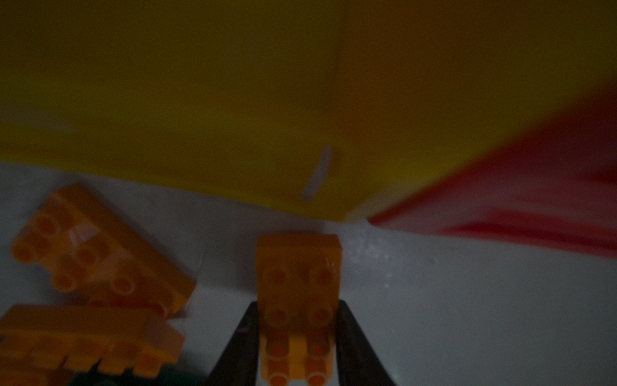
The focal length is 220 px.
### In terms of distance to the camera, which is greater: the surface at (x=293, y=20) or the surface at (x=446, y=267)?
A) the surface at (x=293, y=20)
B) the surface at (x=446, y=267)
B)

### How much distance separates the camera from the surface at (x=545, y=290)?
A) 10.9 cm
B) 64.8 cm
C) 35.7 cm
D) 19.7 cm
A)

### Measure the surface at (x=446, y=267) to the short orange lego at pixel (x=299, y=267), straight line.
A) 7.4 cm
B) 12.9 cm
A)

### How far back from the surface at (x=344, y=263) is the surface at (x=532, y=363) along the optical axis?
2.2 cm

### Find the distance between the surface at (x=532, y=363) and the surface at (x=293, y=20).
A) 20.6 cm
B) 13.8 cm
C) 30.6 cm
A)

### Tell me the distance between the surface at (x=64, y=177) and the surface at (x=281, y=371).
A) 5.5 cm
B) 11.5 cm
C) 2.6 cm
B)

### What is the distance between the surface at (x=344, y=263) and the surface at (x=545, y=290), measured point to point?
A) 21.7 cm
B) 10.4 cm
B)

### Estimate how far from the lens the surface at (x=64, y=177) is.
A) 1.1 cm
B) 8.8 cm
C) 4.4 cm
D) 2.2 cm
B)

